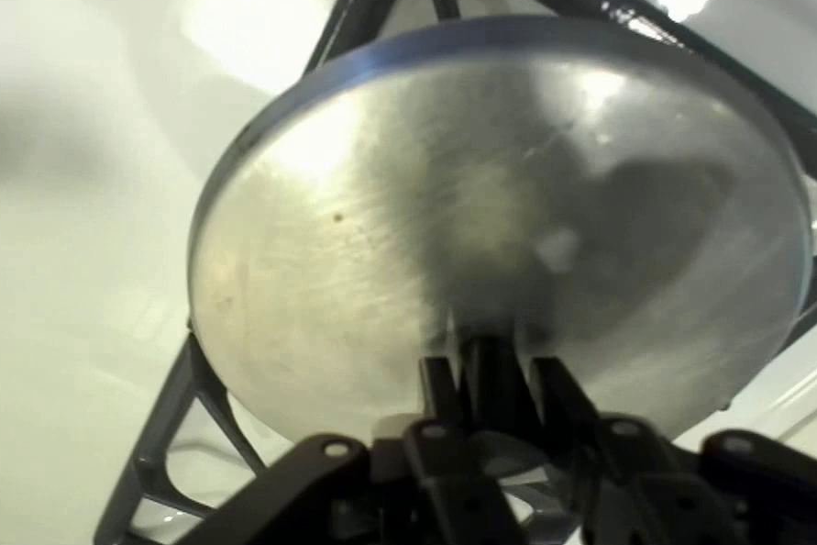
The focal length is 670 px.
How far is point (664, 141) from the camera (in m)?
0.128
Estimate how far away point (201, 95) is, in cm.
28.4
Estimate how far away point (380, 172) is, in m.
0.135
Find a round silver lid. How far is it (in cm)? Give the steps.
Location: (520, 180)
Edge pixels: (192, 232), (809, 222)
Apparent size = √((809 - 192)² + (232 - 222)²) = 617 px
Real size ≈ 13.4 cm
Depth = focal length · real size / apparent size = 670 · 13.4 / 617 = 14.6 cm
